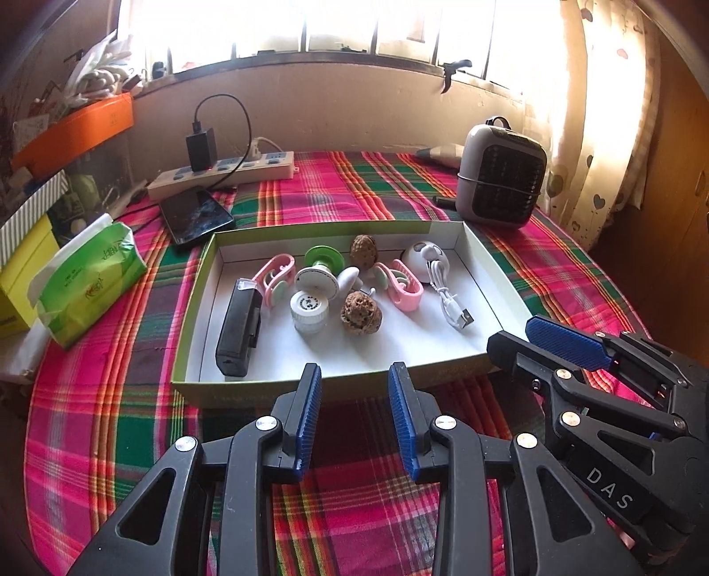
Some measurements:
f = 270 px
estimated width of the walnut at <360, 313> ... 2.8 centimetres.
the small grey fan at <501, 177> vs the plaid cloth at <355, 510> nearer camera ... The plaid cloth.
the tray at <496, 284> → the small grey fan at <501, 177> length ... 15.7 centimetres.
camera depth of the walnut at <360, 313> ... 17.6 centimetres.
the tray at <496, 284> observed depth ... 21.2 centimetres.
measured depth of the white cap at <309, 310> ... 18.3 centimetres.
